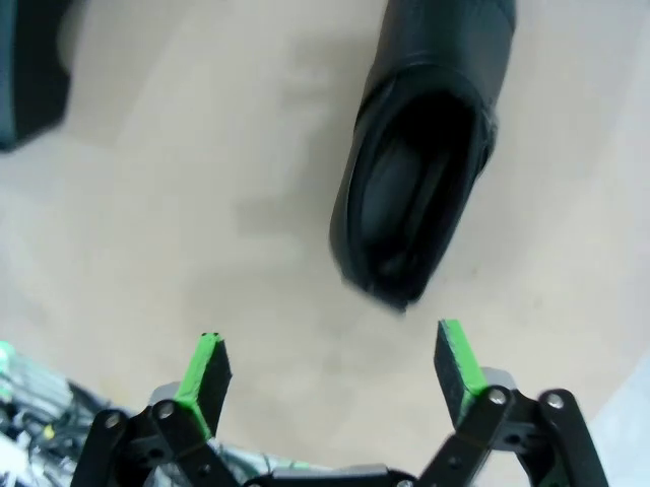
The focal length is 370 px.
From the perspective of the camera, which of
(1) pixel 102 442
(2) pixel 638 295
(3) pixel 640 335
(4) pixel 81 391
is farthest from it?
(4) pixel 81 391

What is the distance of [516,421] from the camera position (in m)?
0.083

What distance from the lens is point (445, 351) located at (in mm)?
121

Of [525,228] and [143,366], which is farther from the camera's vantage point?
[143,366]

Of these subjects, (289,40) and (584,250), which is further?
(584,250)

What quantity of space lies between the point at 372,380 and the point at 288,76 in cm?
27.2

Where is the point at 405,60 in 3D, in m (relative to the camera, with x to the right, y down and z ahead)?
(0.038, -0.092, 0.157)

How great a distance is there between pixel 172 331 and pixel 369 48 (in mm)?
292

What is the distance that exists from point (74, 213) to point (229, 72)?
18.9 cm

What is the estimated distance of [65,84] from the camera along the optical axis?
23.2 centimetres

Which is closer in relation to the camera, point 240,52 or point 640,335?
point 240,52

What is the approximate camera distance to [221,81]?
0.238 meters

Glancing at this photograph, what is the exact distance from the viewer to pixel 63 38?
0.217 meters

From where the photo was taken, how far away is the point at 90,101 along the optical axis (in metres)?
0.242

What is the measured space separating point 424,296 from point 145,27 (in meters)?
0.310

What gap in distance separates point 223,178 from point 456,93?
178mm

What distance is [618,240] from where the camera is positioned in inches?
10.74

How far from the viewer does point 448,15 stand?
161 millimetres

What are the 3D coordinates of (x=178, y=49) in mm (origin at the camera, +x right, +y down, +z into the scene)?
(-109, -150, 228)

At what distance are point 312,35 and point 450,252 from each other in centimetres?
19.3

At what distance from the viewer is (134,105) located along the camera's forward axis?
244mm

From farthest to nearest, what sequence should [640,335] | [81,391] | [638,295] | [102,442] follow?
[81,391], [640,335], [638,295], [102,442]

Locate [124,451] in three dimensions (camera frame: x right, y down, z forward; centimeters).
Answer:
(-5.2, 5.2, 7.6)
